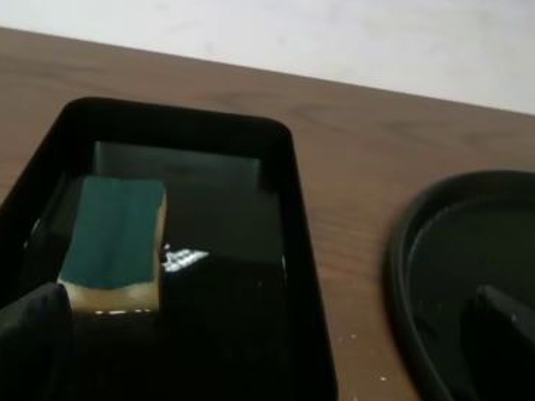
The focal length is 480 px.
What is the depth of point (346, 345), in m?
0.288
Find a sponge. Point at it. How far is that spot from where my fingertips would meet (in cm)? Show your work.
Where the fingertips would meet: pixel (263, 310), depth ≈ 9.5 cm
Sponge: pixel (109, 275), depth ≈ 27.5 cm
Forward = object depth − fingertip depth = 27.5 − 9.5 = 18.0 cm
Right of the fingertips ≈ -9.1 cm
Down from the fingertips ≈ 4.3 cm
Straight-line distance = √(forward² + right² + down²) = √(18.0² + (-9.1)² + 4.3²) = 20.6 cm
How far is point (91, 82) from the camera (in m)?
0.512
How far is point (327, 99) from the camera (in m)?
0.578
